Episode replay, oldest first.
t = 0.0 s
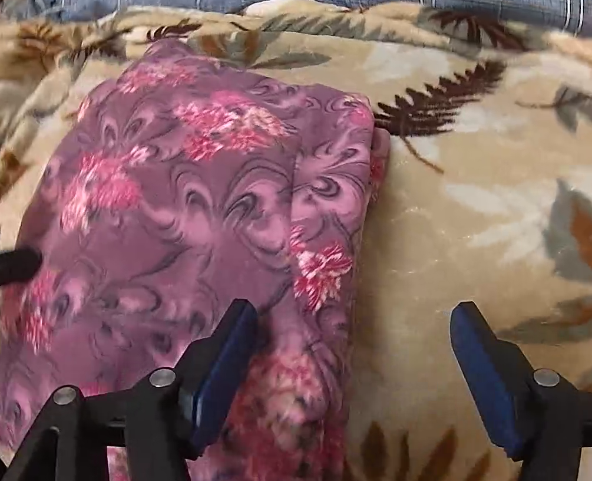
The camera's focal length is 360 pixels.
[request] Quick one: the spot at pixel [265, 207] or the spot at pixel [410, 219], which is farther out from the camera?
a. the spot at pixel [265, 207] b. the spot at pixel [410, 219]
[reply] b
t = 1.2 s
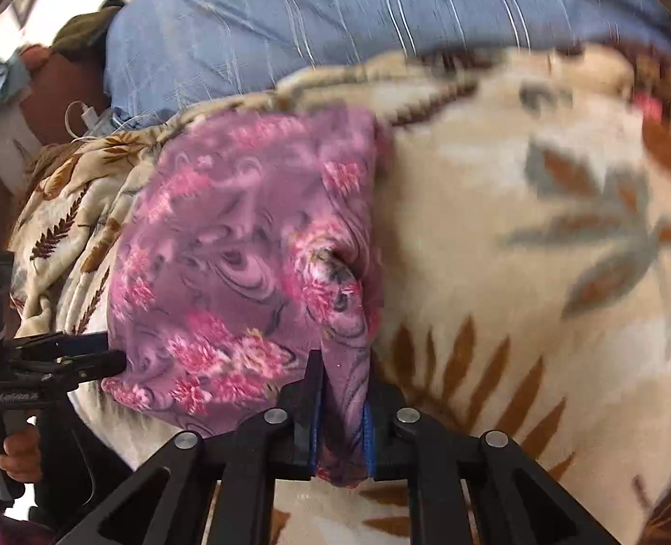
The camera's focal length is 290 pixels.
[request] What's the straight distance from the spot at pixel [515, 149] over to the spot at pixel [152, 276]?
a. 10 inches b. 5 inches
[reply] a
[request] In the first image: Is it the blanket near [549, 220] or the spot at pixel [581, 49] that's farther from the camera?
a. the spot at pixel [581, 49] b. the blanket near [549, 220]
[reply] a
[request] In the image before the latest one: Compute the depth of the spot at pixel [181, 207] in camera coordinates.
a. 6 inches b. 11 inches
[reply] a
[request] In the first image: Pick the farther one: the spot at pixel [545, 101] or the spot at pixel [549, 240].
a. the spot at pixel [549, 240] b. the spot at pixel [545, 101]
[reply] b
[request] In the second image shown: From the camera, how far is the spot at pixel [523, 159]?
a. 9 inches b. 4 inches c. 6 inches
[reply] c
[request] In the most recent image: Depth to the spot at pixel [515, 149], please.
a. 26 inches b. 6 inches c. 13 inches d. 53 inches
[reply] b
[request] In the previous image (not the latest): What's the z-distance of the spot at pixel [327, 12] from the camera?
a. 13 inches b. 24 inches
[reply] a
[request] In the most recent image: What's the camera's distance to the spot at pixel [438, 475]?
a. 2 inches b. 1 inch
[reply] a
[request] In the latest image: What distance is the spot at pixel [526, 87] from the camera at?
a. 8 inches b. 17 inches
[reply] a
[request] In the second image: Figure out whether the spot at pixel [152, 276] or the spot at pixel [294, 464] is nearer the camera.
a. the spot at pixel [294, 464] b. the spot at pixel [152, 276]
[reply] a
